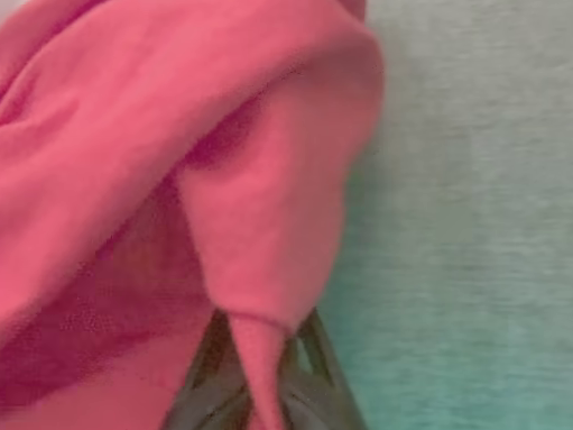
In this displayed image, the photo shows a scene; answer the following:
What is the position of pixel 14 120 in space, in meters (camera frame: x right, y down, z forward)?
(-0.059, -0.020, 0.118)

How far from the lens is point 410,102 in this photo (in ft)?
0.52

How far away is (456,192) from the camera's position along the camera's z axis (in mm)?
138

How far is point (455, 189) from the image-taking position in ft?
0.45

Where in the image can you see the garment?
(79, 149)

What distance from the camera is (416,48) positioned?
0.17 m

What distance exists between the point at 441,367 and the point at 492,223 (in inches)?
1.47

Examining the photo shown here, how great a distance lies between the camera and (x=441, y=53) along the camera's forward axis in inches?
6.59

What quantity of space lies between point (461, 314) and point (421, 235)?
0.02 metres

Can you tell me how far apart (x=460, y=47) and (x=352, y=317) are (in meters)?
0.09

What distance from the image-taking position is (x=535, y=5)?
17.5cm

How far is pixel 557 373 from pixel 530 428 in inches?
0.50

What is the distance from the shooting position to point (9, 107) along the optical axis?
0.392ft

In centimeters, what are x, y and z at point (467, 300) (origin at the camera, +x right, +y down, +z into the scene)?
(3.9, 1.9, 12.2)

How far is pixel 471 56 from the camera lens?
16.5 centimetres
